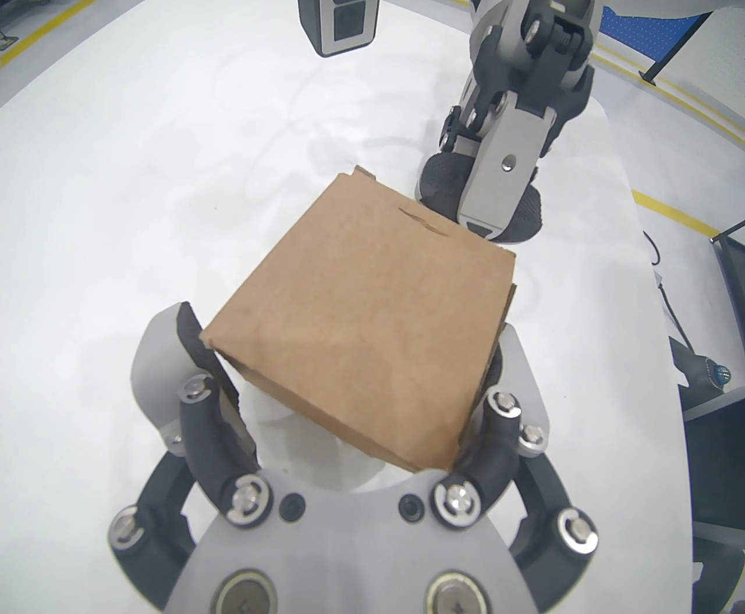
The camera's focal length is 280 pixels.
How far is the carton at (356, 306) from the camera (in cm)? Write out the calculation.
Physical size ≈ 8.7 cm
Edge pixels: (266, 256), (483, 377)
Size in the image = sqrt((483 - 266)^2 + (377 - 256)^2) = 248 px
Distance from the camera = focal length * physical size / size in the image = 280 * 8.7 / 248 = 9.8 cm
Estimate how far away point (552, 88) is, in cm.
9.2
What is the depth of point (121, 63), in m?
0.220
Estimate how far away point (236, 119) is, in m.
0.218
